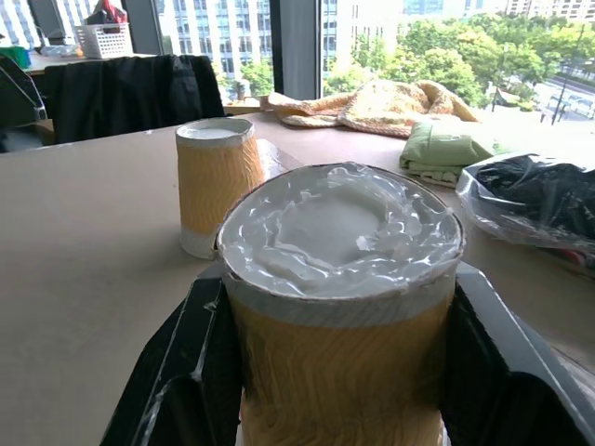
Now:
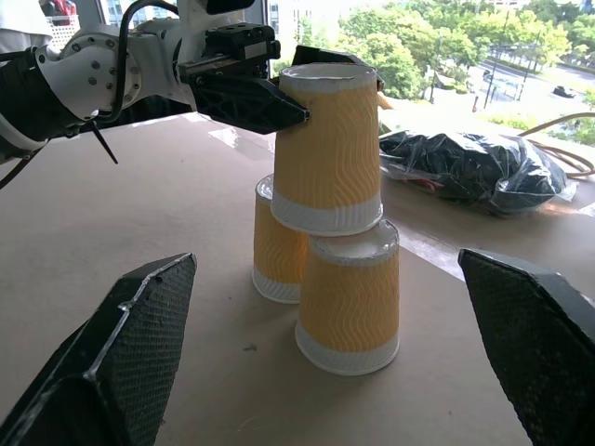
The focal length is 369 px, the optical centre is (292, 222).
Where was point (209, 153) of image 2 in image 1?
hidden
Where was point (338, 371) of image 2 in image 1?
out of view
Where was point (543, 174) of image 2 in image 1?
out of view
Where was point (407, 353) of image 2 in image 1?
out of view
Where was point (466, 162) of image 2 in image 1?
out of view
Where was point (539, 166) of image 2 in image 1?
out of view
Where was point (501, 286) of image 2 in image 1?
on the gripper
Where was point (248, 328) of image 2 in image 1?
out of view
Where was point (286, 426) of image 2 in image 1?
out of view
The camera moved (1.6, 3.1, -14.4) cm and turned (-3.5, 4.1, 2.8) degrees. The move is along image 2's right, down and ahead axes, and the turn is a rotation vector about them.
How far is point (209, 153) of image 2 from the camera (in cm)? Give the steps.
In image 1: hidden, so can't triangulate
Depth by eye ≈ 55.1 cm
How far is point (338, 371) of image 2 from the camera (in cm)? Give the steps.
In image 1: out of view, so can't triangulate
Depth by eye ≈ 22.8 cm
